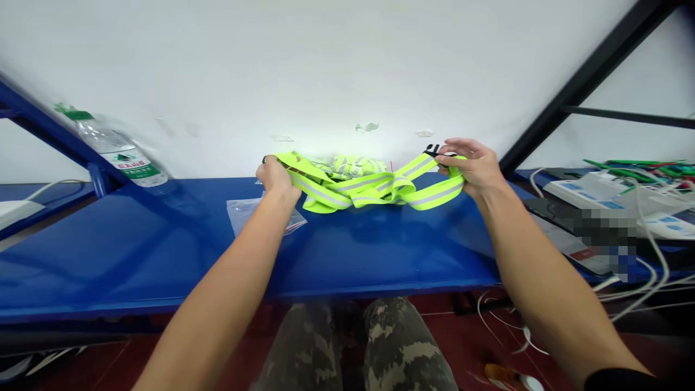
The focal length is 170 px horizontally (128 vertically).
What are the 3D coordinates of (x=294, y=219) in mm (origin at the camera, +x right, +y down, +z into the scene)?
(-109, 65, 357)

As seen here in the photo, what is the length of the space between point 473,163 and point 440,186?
6.3cm

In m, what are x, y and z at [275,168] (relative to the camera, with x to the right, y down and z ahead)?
(-0.118, -0.061, 0.279)

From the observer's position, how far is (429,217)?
0.396m

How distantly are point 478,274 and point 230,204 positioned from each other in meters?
0.598

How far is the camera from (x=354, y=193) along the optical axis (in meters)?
0.318

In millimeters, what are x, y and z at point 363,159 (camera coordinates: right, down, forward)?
(41, -124, 428)

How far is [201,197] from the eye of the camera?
0.594 m

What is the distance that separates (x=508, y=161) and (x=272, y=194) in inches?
27.00

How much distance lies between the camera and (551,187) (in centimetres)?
46.3

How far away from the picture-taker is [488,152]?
27.1 cm

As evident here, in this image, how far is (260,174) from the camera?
297 mm

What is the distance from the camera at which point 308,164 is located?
34.9 centimetres

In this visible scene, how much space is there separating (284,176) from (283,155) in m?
0.091

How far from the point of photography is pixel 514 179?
56.1cm

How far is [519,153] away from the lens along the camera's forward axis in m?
0.502
